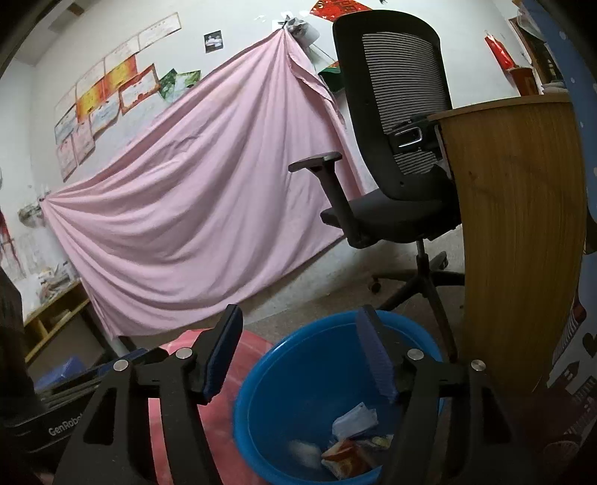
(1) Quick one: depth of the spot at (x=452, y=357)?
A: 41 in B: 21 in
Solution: B
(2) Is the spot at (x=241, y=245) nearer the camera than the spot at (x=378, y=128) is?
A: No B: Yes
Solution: A
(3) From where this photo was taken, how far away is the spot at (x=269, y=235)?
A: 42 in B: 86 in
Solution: A
